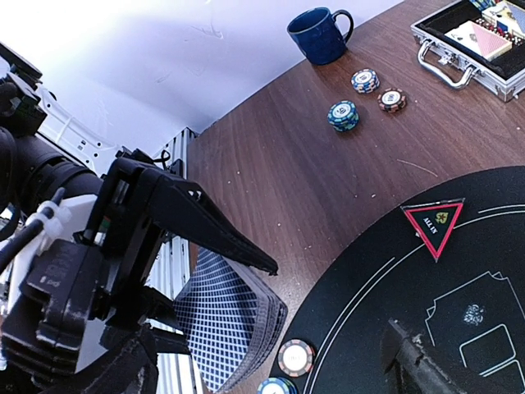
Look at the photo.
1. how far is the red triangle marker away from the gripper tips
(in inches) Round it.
9
